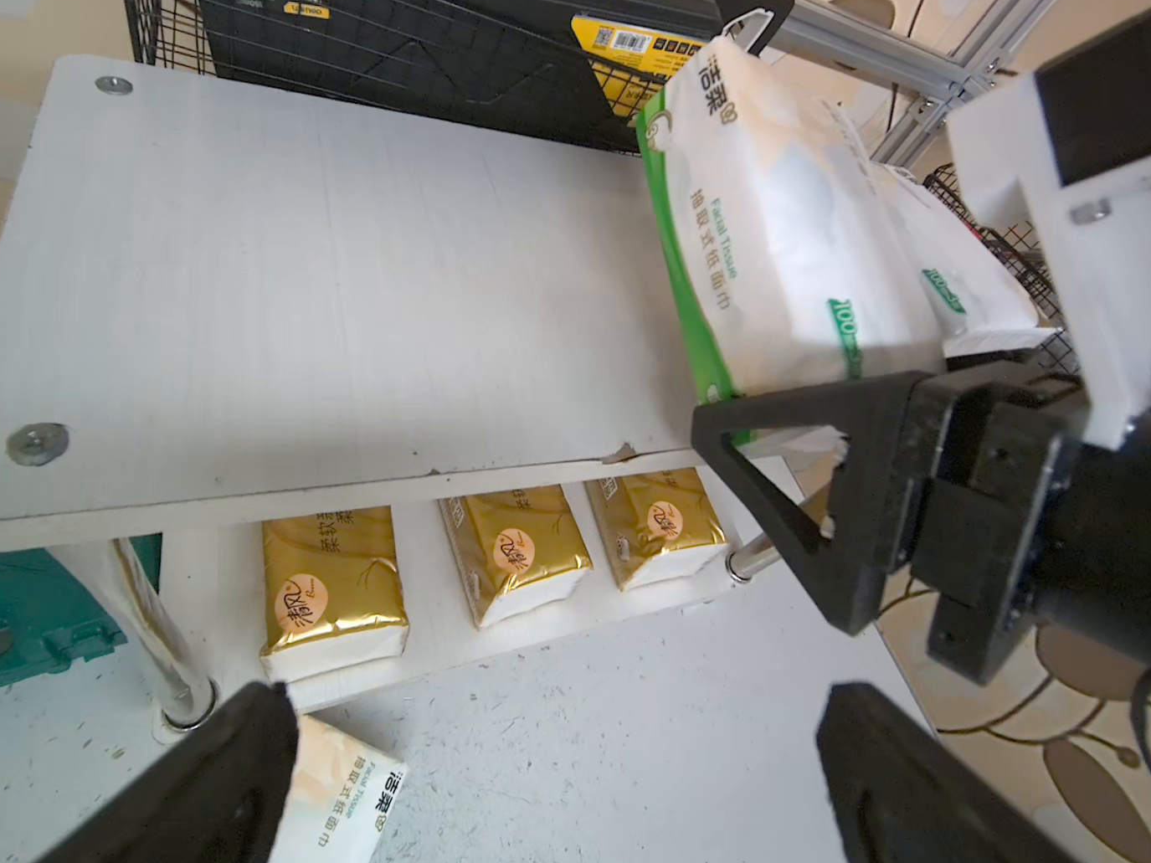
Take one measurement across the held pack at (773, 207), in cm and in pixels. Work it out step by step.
True span ≈ 8.3 cm
Endpoints: (661, 234), (871, 185)
Apparent span = √((871 − 661)² + (234 − 185)²) = 216 px
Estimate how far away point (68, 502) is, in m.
0.14
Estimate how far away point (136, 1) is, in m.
0.23
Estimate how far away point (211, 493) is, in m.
0.15
